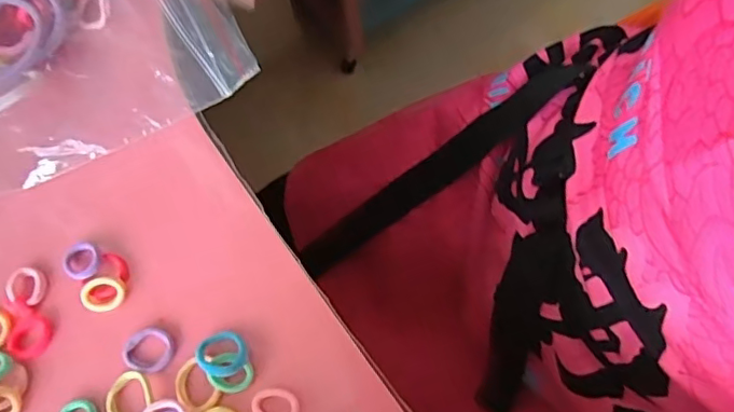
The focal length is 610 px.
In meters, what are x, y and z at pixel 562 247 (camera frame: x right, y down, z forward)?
(0.126, 0.027, 0.391)

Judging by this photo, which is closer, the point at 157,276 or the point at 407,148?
the point at 157,276

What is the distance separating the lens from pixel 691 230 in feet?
0.835

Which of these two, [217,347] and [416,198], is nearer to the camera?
[217,347]

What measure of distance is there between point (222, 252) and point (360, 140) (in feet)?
1.117

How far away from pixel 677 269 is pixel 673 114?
8.6 centimetres

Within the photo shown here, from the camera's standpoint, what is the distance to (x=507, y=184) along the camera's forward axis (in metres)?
0.458

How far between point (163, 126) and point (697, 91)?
0.256 metres

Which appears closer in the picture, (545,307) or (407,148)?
(545,307)

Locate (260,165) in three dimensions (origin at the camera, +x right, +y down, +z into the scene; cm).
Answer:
(-17.6, -6.7, 101.2)

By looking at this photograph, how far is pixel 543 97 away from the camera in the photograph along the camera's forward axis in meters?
0.462

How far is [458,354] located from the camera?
53.8 cm

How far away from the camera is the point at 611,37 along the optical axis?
19.40 inches

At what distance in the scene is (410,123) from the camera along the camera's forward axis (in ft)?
1.908

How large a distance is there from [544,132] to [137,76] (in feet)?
0.938

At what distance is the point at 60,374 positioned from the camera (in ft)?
0.970

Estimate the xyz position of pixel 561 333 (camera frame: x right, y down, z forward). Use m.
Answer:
(0.132, 0.087, 0.410)

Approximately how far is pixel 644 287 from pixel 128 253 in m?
0.271

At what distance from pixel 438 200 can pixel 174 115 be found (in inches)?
10.28

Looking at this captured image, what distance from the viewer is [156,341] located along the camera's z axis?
29.6 cm

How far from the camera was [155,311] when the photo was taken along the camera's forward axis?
1.000ft

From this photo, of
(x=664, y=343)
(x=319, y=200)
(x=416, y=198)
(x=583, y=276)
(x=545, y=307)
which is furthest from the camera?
(x=319, y=200)

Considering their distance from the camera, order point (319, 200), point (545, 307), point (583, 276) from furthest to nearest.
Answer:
point (319, 200)
point (545, 307)
point (583, 276)
